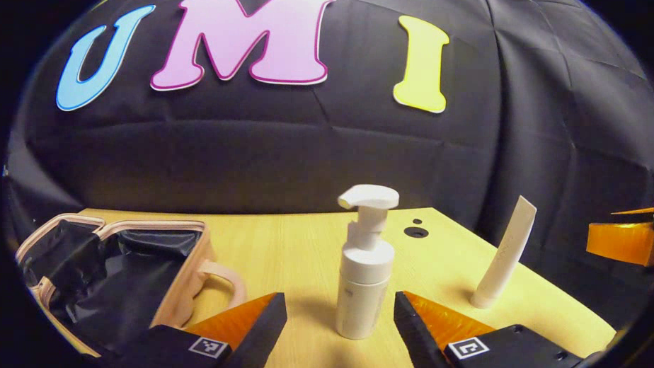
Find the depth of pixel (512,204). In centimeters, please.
54.7
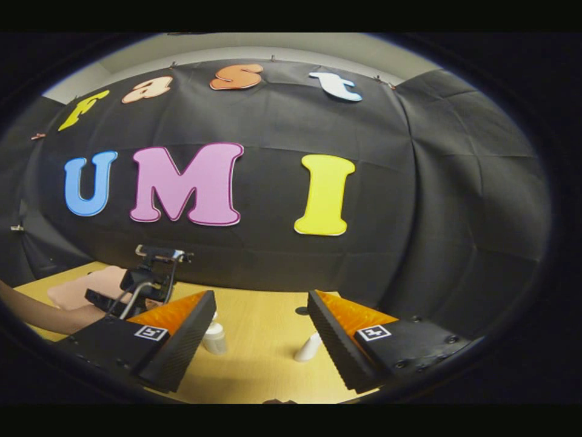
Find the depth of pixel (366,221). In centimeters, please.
56.7
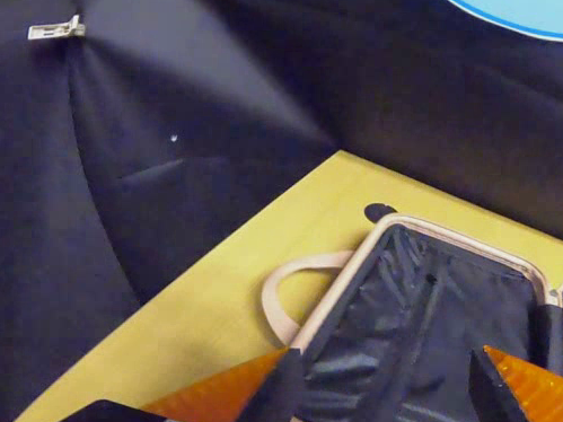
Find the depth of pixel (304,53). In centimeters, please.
51.4
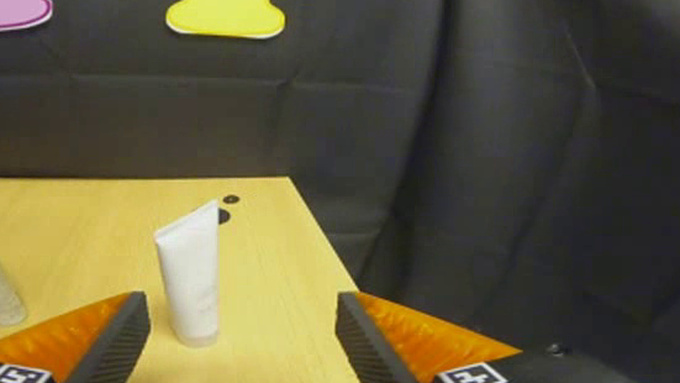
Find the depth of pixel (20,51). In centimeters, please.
33.2
